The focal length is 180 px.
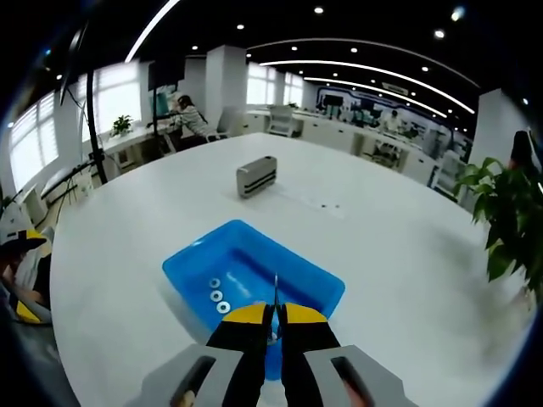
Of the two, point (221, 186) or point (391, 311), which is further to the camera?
point (221, 186)

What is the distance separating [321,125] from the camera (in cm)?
225.0

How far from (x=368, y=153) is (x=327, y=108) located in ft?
7.056

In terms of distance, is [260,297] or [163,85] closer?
[260,297]

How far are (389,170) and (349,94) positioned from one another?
5.582m

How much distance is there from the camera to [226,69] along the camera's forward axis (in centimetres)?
285.7

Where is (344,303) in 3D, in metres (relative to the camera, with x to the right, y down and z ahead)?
(0.091, 0.110, 0.198)

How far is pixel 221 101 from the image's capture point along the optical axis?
323.3 centimetres

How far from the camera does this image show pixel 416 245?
0.947 ft

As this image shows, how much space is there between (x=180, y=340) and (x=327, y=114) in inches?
230.04

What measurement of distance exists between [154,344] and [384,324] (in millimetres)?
279

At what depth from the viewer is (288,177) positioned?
48.8 cm

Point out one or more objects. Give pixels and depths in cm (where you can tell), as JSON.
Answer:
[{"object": "tweezers", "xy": [276, 292]}, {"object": "blue container", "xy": [254, 267], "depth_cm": 23.6}]

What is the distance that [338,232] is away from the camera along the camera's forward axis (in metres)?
0.312

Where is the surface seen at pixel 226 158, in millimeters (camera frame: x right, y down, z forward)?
(-168, -215, 606)

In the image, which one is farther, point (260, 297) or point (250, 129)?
point (250, 129)

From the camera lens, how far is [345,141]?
2144mm

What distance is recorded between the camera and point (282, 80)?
4.951 m
